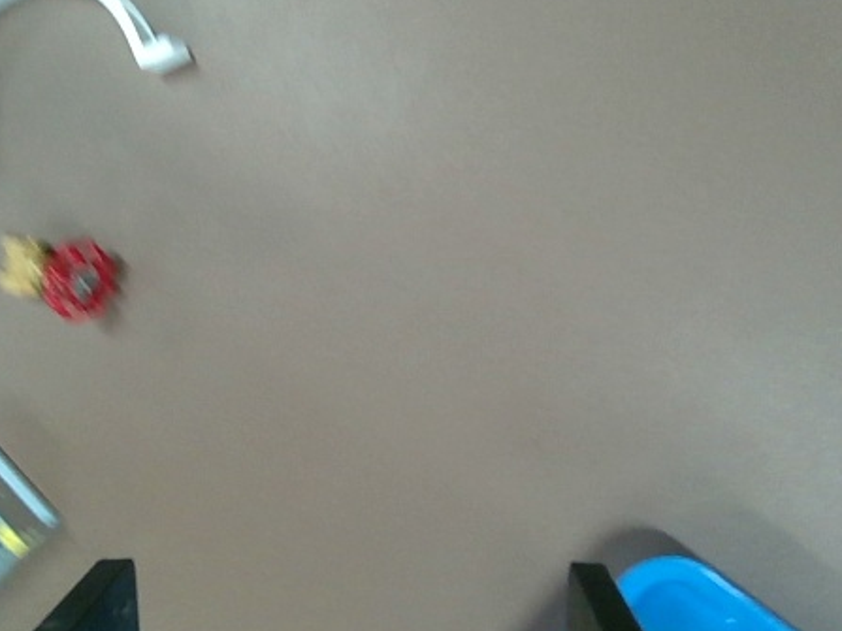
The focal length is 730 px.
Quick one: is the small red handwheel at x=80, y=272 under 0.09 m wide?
yes
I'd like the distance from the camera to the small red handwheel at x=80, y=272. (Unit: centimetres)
45.6 cm
